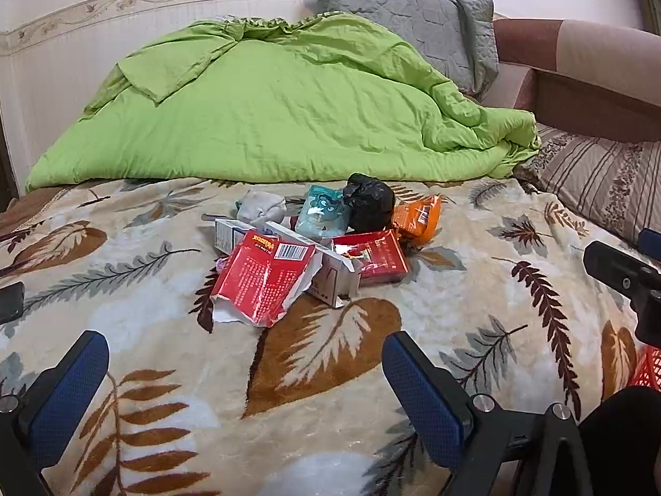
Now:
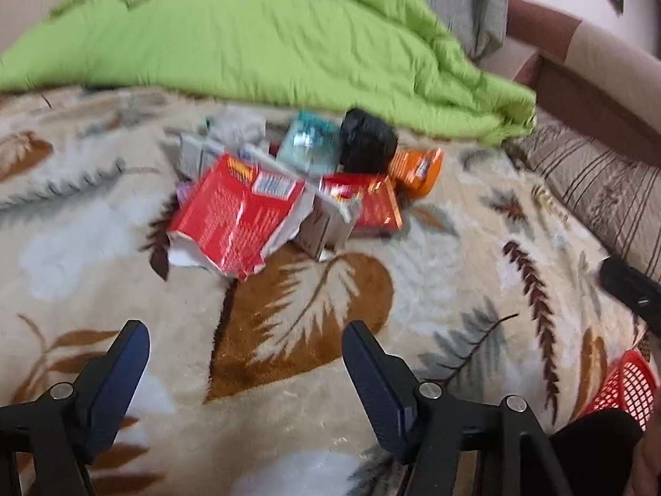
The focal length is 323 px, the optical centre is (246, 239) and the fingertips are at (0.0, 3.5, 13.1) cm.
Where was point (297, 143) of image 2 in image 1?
[311, 214]
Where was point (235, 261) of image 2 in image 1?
[264, 314]
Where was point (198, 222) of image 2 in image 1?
[233, 286]
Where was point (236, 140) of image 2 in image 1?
[261, 218]
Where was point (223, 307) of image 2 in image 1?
[256, 349]
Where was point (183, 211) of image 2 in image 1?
[221, 279]
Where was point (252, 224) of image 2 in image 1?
[276, 284]
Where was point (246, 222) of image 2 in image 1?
[271, 283]
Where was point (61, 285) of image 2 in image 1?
[126, 341]
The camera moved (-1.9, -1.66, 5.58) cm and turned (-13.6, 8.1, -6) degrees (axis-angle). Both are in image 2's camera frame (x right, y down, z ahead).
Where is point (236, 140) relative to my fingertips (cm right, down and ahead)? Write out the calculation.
In image 1: (261, 218)
Lens distortion: small
With the camera's turn undone = (261, 218) rotated by (13.6, -8.1, 6) degrees = (221, 137)
Disparity in x = 221 - 236 = -15 px
Pixels from centre = 221 - 246 = -25 px
Depth = (focal length · move right - pixels from centre · move ahead) / disparity = (323 · (-1.9) - (-25) · 5.58) / (-15) = (-613.7 - (-139.5)) / (-15) = -474.2 / (-15) = 31.6 cm
Right of the camera ≈ -1.0 cm
Down from the camera ≈ -10.1 cm
From the fingertips = (right, down, depth) - fingertips = (-1.0, -10.1, 31.6) - (0.0, 3.5, 13.1) = (-1.0, -13.6, 18.5) cm
Would the fingertips close on that exact spot? no
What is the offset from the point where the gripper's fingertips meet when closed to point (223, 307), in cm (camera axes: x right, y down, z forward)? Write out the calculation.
In image 1: (256, 349)
Lens distortion: too large to triangulate
Depth ≈ 19.4 cm
Right of the camera = (x - centre x) · depth / focal length = (223 - 246) · 19.4 / 323 = -1.4 cm
Down from the camera = (y - centre y) · depth / focal length = (307 - 239) · 19.4 / 323 = 4.1 cm
From the fingertips = (right, down, depth) - fingertips = (-1.4, 4.1, 19.4) - (0.0, 3.5, 13.1) = (-1.4, 0.6, 6.3) cm
Would the fingertips close on that exact spot? no
